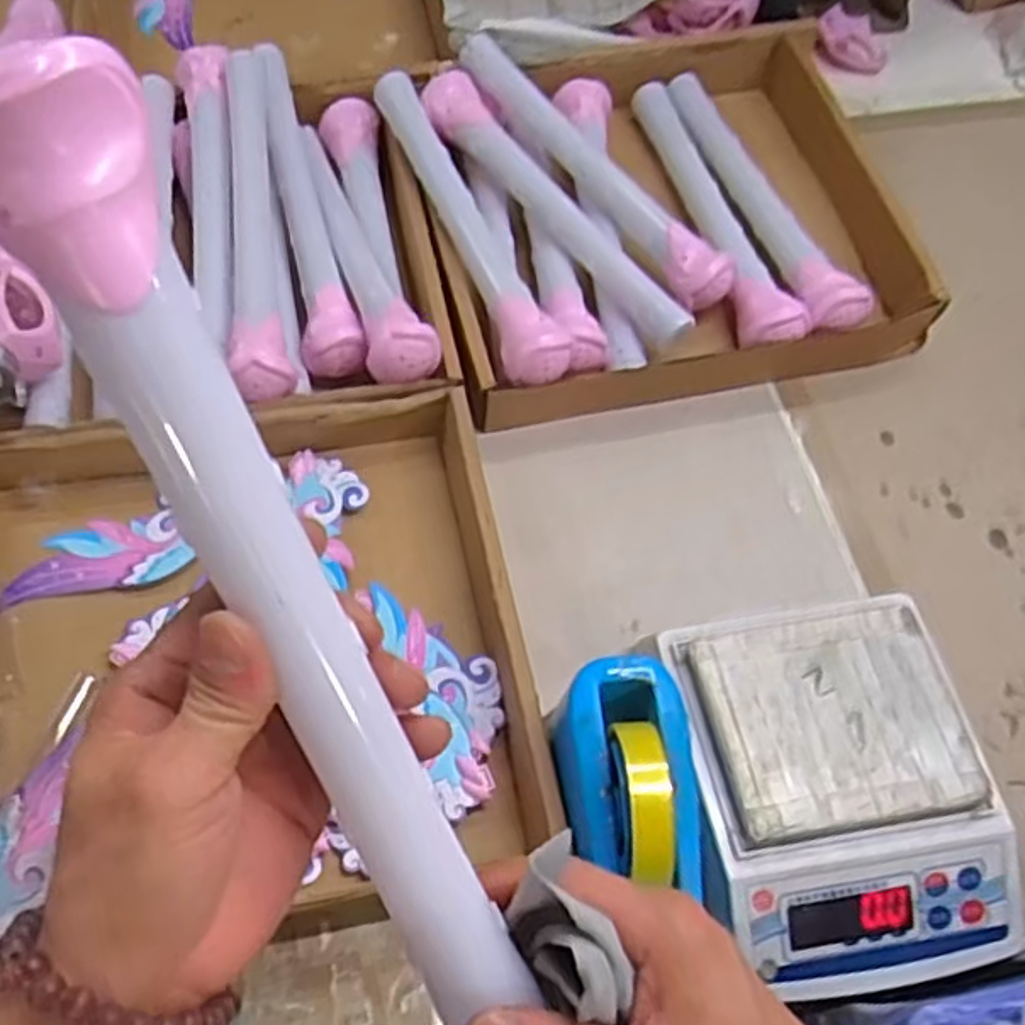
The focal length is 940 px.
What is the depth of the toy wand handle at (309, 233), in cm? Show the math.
Edges: (258, 45), (342, 378)
Physical span ≈ 27.6 cm
Apparent span = √((342 - 258)² + (378 - 45)²) = 343 px
Distance = focal length · physical span / apparent span = 940 · 27.6 / 343 = 75.6 cm
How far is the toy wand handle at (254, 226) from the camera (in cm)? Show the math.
Edges: (229, 57), (268, 399)
Physical span ≈ 26.7 cm
Apparent span = √((268 - 229)² + (399 - 57)²) = 344 px
Distance = focal length · physical span / apparent span = 940 · 26.7 / 344 = 73.0 cm
